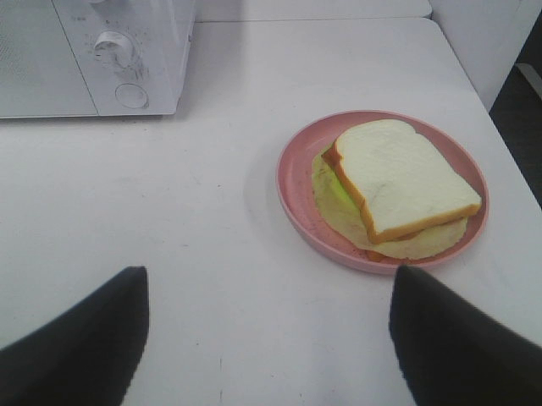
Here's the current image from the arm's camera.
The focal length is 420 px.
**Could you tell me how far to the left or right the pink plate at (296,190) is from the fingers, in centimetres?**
right by 3.5 cm

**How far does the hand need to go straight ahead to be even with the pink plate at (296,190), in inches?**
approx. 12.5 in

